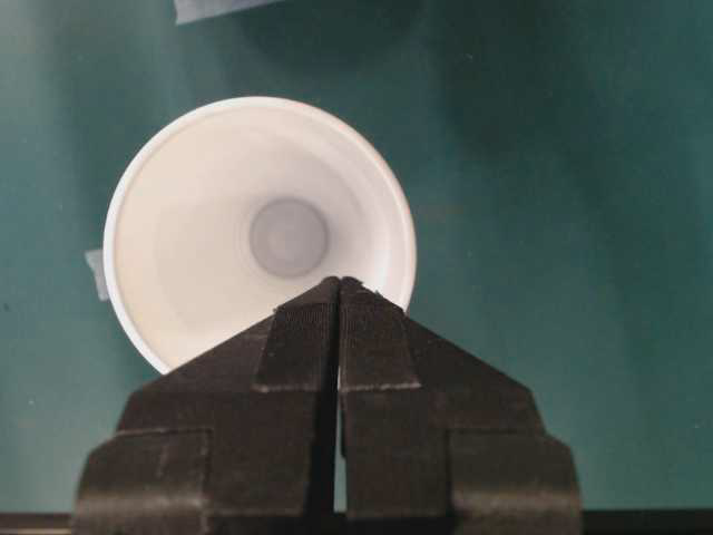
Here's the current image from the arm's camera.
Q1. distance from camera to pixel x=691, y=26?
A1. I'd estimate 24.9 centimeters.

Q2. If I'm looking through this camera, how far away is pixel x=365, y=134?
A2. It's 25.5 centimeters away.

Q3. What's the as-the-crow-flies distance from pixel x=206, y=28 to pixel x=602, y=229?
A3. I'd say 15.6 centimeters.

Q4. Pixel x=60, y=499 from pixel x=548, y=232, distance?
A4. Around 20.7 centimeters, point to point.

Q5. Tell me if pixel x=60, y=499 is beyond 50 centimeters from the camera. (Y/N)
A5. N.

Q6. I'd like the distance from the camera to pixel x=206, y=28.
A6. Somewhere near 25.2 centimeters.

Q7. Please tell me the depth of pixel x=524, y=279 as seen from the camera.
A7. Depth: 25.9 centimeters.

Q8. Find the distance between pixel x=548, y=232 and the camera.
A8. Looks like 25.7 centimeters.

